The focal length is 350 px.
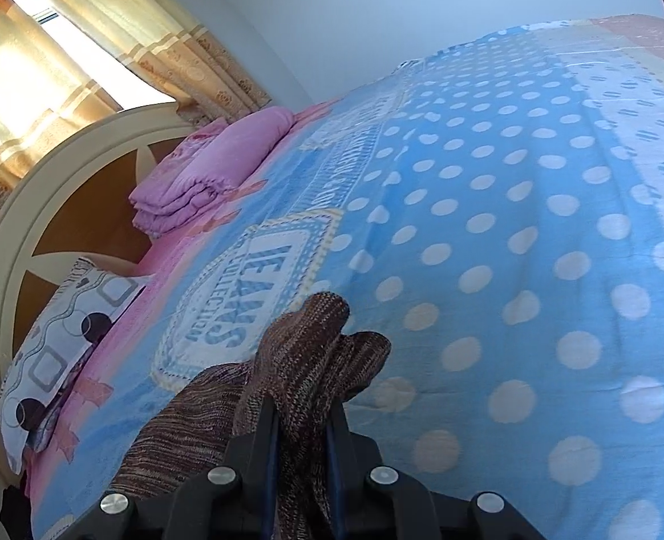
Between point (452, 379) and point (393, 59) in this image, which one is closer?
point (452, 379)

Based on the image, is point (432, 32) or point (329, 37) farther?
point (329, 37)

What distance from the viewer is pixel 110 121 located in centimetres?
105.2

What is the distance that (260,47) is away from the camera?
1.873 metres

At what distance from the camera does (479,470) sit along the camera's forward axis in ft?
0.522

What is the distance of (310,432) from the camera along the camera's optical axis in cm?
9.4

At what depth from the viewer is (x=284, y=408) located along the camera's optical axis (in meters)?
0.097

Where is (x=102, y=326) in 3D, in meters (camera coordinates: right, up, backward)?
(-0.541, -0.121, -0.695)

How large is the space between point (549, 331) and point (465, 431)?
3.36 inches

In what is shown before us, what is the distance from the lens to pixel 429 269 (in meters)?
0.309

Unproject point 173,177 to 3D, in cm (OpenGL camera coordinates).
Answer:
(-51.1, 31.7, -104.4)

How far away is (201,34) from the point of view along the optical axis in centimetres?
140.9

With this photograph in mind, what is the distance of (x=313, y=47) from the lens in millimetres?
1877

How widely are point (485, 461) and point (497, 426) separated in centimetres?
2.3

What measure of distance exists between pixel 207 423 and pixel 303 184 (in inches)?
22.19

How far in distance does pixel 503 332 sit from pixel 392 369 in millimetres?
86

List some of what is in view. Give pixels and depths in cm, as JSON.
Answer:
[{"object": "headboard", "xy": [9, 266], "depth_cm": 73.8}, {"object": "patterned pillow", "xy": [66, 335], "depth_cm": 62.4}]

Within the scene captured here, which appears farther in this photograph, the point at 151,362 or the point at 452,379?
the point at 151,362
